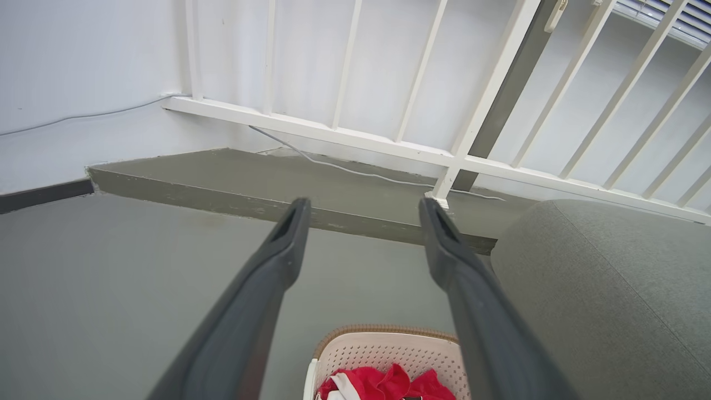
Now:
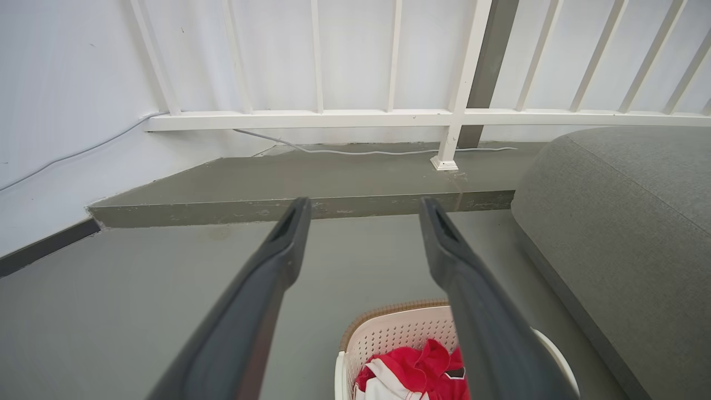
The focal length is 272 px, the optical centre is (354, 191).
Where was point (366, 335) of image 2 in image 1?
[338, 349]
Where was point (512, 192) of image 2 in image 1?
[494, 241]
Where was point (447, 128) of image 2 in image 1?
[447, 168]
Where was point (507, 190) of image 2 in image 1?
[490, 238]
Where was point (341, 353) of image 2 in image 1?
[314, 360]
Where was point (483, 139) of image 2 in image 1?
[476, 184]
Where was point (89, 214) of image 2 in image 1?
[87, 175]
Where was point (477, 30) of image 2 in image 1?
[492, 88]
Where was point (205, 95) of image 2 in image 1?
[228, 87]
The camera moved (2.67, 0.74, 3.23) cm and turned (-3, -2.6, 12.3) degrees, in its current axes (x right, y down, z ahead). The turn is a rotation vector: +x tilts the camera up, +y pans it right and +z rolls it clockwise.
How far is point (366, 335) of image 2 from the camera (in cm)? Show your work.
Same point in image 1: (338, 349)
Lens distortion: small
Without the rotation = (338, 349) rotated by (3, 2.6, -12.3) degrees = (382, 329)
Disparity in x = 382 - 366 = 16 px
Pixels from centre = 382 - 354 = 28 px
Depth = (focal length * move right - pixels from centre * move ahead) / disparity = (272 * 2.67 - 28 * 3.23) / 16 = (726.24 - 90.44) / 16 = 635.8 / 16 = 39.7 cm
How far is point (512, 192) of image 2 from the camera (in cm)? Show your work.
Same point in image 1: (494, 241)
Lens distortion: small
Without the rotation = (494, 241) rotated by (3, 2.6, -12.3) degrees = (515, 195)
Disparity in x = 515 - 512 = 3 px, too small to triangulate
Depth ~ 76.4 cm
